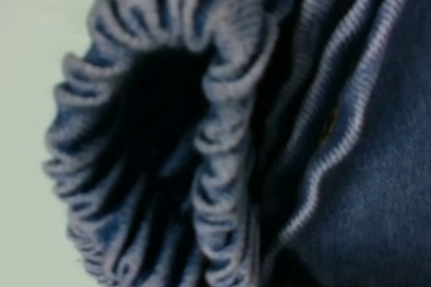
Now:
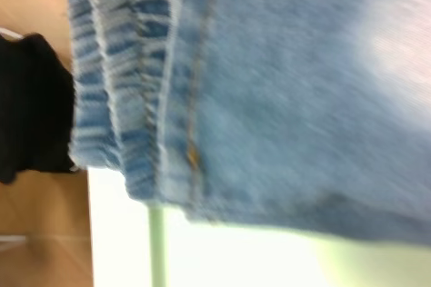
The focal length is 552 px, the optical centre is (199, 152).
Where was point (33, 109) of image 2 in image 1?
out of view
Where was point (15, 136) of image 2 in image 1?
out of view
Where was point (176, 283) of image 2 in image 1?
out of view
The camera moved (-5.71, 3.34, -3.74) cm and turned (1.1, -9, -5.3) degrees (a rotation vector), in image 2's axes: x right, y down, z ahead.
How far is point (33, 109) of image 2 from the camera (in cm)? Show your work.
Match in image 1: out of view, so can't triangulate
Depth by eye ≈ 62.1 cm
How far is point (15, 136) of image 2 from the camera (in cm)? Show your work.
Match in image 1: out of view, so can't triangulate
Depth by eye ≈ 61.9 cm
